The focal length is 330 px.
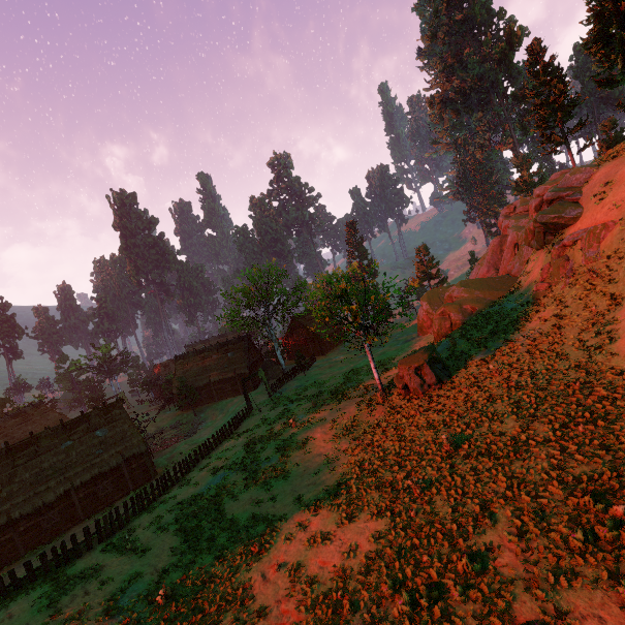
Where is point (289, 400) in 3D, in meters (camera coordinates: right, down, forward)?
(-2.48, 9.46, 35.52)

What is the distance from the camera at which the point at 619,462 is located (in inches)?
434

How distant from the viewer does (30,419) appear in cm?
4505

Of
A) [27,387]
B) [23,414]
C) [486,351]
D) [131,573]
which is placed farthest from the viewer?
[27,387]

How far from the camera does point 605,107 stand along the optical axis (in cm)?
7276

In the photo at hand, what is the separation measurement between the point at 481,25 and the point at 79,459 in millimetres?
96064

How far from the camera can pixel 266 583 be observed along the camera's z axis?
13.9 m

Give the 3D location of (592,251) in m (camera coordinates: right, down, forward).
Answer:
(17.80, -3.87, 21.42)

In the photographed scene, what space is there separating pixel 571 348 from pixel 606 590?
12.9 metres

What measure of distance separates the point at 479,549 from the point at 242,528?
39.9 ft

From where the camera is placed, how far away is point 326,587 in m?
12.4

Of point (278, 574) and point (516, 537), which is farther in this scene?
point (278, 574)

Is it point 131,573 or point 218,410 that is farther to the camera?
point 218,410

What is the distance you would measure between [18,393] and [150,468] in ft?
213

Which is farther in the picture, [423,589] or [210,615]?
[210,615]

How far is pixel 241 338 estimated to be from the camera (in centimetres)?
5157

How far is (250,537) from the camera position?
16.7 metres

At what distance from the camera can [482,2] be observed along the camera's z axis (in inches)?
2640

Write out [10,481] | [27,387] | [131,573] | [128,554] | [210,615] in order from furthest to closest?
[27,387] → [10,481] → [128,554] → [131,573] → [210,615]

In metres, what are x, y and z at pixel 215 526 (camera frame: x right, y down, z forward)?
(-5.50, 12.08, 18.59)

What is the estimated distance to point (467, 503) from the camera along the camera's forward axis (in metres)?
12.6

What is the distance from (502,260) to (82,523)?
165ft

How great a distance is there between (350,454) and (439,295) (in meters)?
27.8
